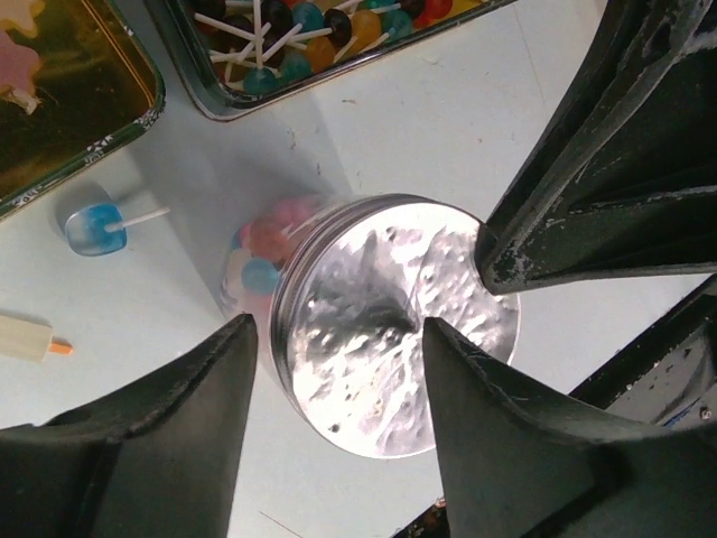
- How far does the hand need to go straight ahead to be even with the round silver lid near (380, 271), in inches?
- 0.5 inches
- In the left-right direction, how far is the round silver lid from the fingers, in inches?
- right by 0.5 inches
